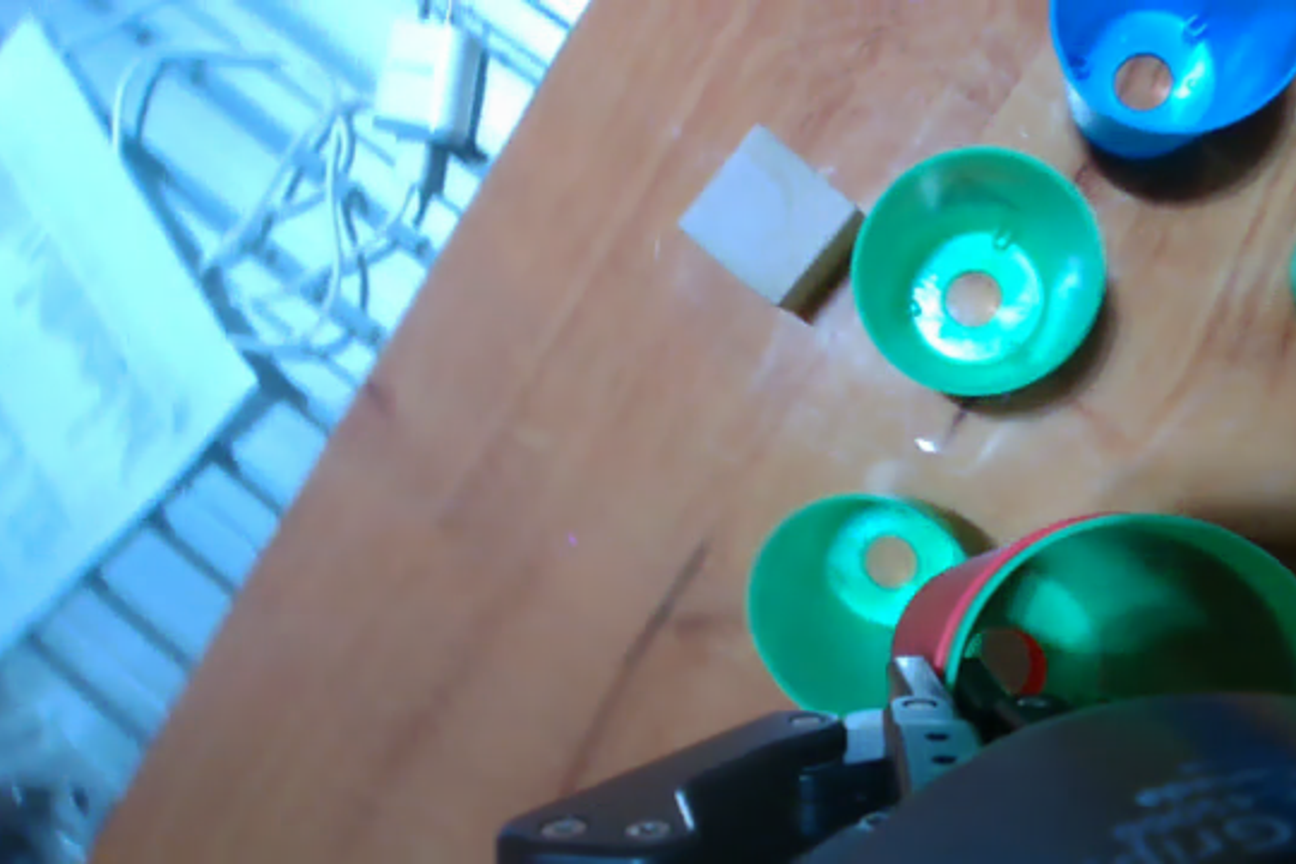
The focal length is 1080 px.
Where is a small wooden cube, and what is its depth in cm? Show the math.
Pixel: (771, 219)
Opposite edges: (732, 273), (818, 173)
Size in pixels = sqrt((818 - 732)**2 + (273 - 173)**2) = 132 px
Real size ~ 4.7 cm
Depth = focal length * real size / size in pixels = 1080 * 4.7 / 132 = 38.5 cm
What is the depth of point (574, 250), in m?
0.461
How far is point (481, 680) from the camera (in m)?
0.479
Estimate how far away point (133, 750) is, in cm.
52.1
